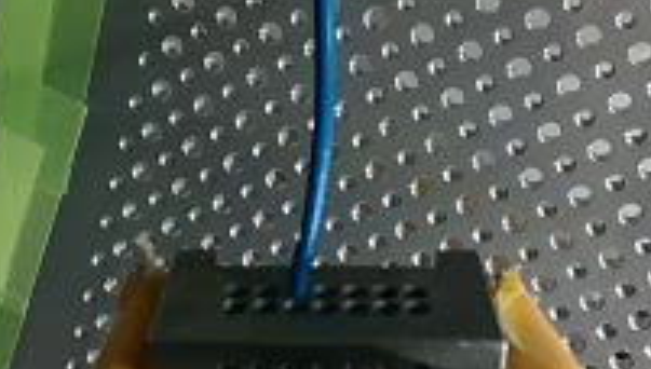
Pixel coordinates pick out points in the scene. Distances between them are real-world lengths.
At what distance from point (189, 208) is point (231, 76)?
0.213 feet

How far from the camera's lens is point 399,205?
0.409m

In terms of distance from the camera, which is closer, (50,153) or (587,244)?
(587,244)

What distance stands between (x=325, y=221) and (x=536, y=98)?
0.338 ft

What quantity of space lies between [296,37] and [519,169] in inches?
4.15

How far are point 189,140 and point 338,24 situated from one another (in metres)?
0.086

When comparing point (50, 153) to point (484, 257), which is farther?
point (50, 153)

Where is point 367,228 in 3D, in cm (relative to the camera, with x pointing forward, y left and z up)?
(41.5, -1.8, -1.9)

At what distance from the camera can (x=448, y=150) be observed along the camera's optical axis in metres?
0.397

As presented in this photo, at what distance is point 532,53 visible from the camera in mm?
377

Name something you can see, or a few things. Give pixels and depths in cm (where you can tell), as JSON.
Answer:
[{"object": "dark grey connector", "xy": [325, 322]}, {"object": "perforated table", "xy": [594, 156], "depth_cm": 38.5}]

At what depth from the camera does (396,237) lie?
0.414m

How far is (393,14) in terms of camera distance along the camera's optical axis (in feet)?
1.265

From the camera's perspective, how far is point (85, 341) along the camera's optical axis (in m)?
0.470

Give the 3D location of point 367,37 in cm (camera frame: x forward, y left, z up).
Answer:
(39.1, -1.7, 5.9)

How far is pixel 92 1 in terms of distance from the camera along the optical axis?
1.368 ft

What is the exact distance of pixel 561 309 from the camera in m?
0.407
